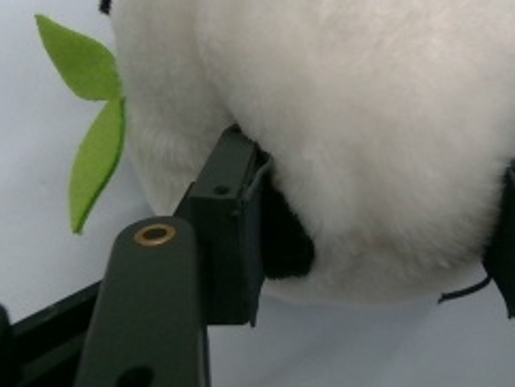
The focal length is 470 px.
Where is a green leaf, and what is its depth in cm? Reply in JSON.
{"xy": [82, 60], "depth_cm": 16.6}
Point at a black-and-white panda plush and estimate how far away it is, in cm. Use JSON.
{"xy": [413, 22], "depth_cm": 7.9}
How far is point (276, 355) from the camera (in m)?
0.148
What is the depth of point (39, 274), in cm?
14.0
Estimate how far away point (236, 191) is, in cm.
7.3
